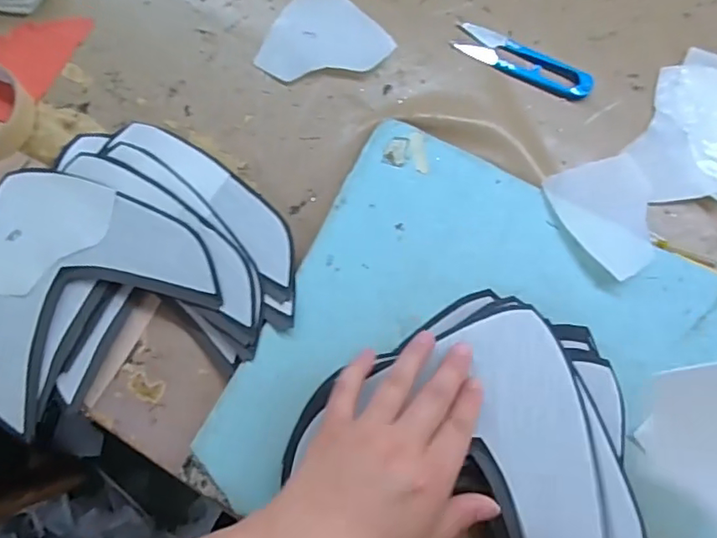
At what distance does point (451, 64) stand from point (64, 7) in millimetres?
330

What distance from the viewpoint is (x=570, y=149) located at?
0.451m

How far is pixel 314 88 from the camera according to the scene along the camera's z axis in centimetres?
46.4

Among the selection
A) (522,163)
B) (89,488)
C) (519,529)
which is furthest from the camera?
(89,488)

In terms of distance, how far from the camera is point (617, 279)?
392 mm

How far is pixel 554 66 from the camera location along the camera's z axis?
46.3cm

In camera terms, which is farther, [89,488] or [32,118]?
[89,488]

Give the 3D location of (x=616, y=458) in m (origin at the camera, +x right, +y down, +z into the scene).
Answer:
(0.153, 0.112, 0.337)

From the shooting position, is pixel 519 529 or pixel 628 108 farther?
pixel 628 108

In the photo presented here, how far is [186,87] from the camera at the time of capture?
1.527ft

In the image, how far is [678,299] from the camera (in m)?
0.397

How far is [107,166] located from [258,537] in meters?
0.295

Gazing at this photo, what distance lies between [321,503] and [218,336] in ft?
0.563

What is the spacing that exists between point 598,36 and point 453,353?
0.308 m

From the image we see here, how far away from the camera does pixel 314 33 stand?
46.7 centimetres

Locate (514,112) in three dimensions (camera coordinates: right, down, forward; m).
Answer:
(0.127, -0.127, 0.461)

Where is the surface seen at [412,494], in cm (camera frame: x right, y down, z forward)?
(2.7, 11.1, 28.0)

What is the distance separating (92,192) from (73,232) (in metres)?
0.032

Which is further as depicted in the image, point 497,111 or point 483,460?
point 497,111

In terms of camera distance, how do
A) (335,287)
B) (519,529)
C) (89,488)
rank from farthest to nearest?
(89,488), (335,287), (519,529)

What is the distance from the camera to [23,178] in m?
0.417

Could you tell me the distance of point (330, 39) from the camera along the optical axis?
1.529 feet

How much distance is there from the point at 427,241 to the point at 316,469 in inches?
7.31
